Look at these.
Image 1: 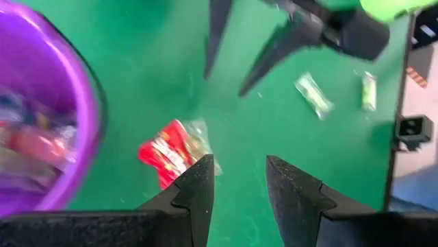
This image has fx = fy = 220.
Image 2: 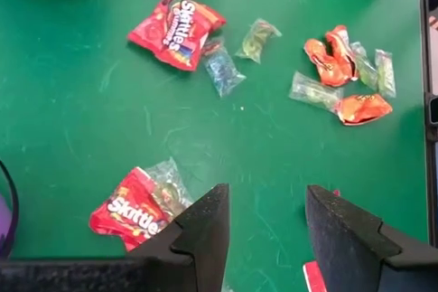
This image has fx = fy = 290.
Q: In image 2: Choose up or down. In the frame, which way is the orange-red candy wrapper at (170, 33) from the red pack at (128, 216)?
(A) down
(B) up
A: B
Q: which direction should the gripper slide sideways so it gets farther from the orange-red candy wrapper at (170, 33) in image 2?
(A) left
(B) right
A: B
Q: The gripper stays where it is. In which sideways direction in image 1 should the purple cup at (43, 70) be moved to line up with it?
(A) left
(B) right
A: B
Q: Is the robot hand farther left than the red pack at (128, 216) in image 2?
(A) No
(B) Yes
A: A
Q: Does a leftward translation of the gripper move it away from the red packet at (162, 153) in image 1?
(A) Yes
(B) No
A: B
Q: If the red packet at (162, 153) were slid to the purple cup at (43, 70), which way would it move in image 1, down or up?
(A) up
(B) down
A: A
